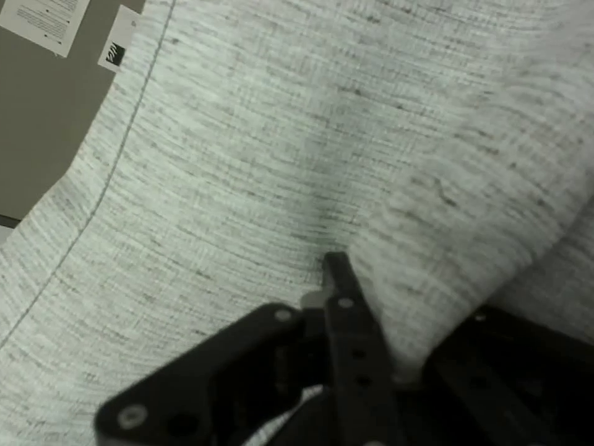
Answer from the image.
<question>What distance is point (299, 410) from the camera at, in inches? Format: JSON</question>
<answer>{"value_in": 3.6}</answer>
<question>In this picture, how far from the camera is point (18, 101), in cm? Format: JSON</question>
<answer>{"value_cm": 148.6}</answer>
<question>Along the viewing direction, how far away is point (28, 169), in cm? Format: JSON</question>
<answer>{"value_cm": 157.0}</answer>
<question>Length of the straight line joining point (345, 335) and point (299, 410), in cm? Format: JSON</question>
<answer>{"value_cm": 2.1}</answer>
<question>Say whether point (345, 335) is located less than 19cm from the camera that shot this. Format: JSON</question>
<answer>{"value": true}</answer>
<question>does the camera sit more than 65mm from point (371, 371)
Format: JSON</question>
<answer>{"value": true}</answer>
